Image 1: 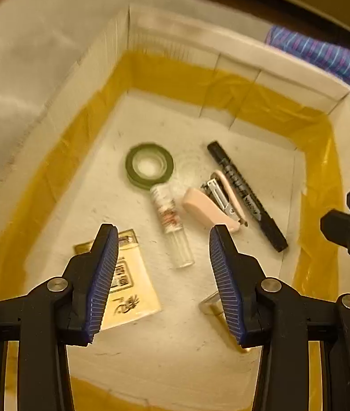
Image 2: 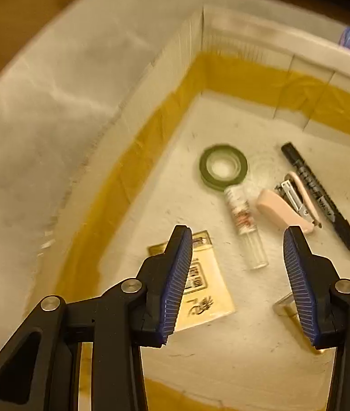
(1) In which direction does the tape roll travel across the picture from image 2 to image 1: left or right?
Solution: left
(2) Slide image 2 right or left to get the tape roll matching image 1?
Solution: left
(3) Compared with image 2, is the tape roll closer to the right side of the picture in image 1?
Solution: no
